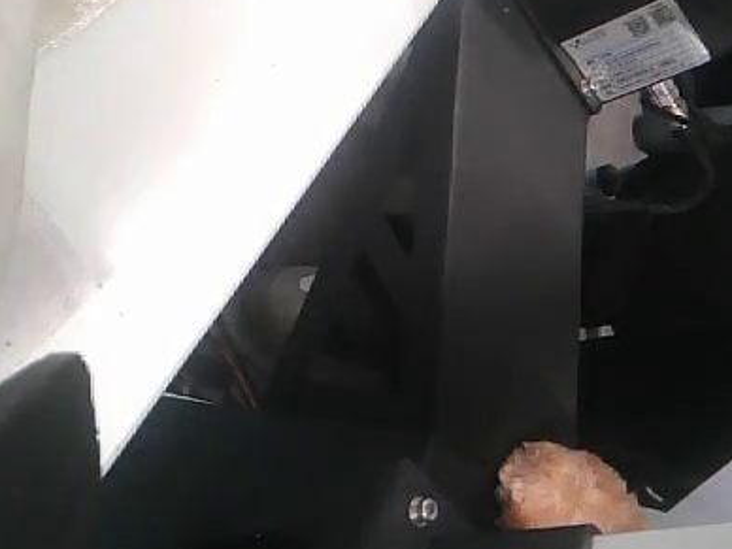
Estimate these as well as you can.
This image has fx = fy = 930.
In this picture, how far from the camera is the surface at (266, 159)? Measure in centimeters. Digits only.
29.4

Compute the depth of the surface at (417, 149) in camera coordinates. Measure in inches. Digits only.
14.1

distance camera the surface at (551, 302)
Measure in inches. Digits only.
14.9

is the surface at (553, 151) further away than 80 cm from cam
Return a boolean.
False

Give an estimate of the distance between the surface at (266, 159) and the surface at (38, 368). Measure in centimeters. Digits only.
18.6

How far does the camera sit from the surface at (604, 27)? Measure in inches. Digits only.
16.0

